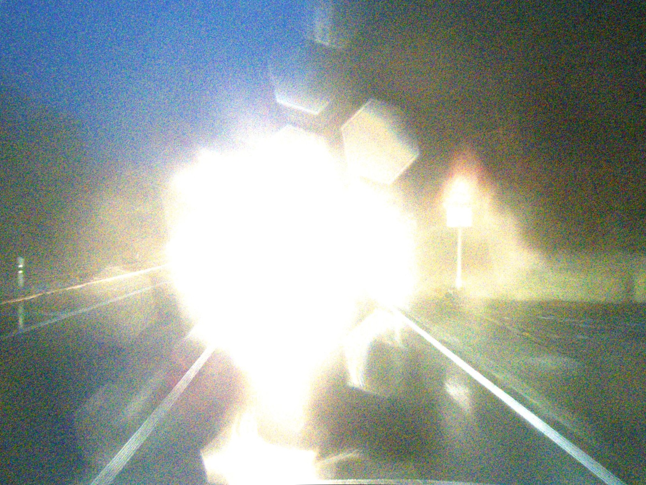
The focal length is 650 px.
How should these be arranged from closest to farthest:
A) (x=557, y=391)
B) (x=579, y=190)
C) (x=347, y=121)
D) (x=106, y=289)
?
1. (x=557, y=391)
2. (x=579, y=190)
3. (x=106, y=289)
4. (x=347, y=121)

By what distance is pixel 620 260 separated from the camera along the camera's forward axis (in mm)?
15009

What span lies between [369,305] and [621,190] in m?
34.3

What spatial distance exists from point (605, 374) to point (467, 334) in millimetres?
3338

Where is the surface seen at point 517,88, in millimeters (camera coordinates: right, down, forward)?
(5915, -4468, 19664)

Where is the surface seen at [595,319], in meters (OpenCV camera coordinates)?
(5.32, 1.42, 12.54)

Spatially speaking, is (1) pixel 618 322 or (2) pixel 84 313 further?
(2) pixel 84 313

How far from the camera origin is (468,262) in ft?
58.5

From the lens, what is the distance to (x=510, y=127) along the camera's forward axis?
62.8 ft

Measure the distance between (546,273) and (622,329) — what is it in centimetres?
506

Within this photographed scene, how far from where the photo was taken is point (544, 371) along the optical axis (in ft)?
25.6

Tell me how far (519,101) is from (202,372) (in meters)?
11.7

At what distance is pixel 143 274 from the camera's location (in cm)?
2926

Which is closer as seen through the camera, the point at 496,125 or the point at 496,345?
the point at 496,345

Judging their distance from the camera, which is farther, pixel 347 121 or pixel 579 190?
pixel 347 121

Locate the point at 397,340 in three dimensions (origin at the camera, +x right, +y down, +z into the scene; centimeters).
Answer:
(228, 285, 1986)

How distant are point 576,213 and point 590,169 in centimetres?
185

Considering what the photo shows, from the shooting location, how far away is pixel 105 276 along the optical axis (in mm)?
26350

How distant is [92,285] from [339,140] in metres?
30.1

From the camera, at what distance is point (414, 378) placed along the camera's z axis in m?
7.57

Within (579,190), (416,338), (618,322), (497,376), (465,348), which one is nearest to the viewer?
(497,376)

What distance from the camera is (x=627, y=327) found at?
36.7ft

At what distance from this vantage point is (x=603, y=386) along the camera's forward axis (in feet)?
22.9
